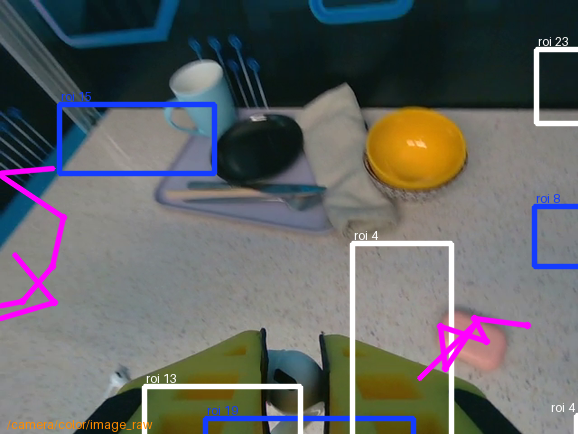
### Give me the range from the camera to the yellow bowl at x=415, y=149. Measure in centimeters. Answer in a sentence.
The distance from the camera to the yellow bowl at x=415, y=149 is 44.2 cm.

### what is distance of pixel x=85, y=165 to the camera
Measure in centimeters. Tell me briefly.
The distance between the lens and pixel x=85, y=165 is 66.5 cm.

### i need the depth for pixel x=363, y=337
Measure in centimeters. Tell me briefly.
The depth at pixel x=363, y=337 is 37.7 cm.

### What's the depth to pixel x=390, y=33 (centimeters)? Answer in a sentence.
The estimated depth of pixel x=390, y=33 from the camera is 47.6 cm.

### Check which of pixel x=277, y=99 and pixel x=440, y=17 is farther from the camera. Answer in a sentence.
Of the pair pixel x=277, y=99 and pixel x=440, y=17, the one farther out is pixel x=277, y=99.

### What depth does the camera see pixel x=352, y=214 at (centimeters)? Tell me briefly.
Pixel x=352, y=214 lies at roughly 41.9 cm from the camera.

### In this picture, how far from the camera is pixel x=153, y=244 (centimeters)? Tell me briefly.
Pixel x=153, y=244 lies at roughly 51.5 cm from the camera.

